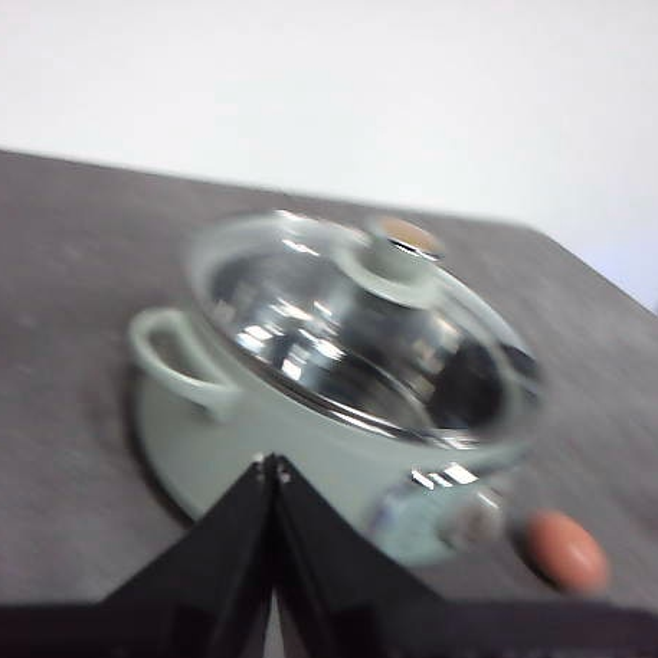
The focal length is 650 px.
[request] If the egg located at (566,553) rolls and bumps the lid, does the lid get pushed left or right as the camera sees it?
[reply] left
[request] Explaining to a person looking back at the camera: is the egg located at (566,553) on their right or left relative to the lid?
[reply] left
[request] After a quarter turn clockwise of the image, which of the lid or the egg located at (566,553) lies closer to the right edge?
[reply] the lid
